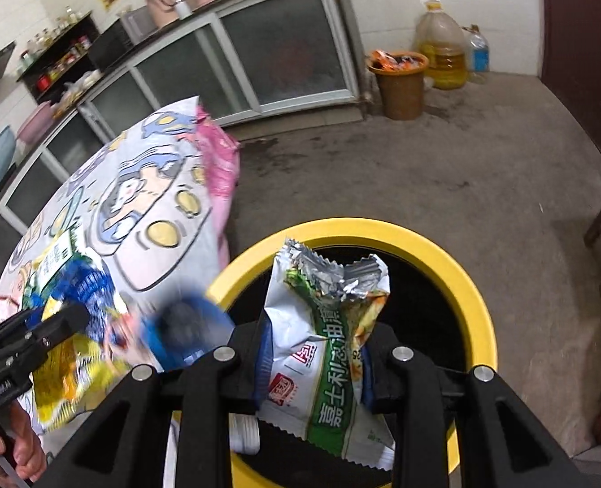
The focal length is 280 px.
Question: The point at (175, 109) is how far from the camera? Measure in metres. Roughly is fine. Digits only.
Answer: 0.56

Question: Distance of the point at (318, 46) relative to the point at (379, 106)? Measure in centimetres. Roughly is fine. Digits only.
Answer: 43

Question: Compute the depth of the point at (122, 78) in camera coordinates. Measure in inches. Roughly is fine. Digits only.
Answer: 43

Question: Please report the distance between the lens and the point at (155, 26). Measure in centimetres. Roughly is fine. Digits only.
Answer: 115

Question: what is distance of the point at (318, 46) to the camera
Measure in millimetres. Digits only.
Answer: 899

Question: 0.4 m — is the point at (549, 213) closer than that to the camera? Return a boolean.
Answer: false

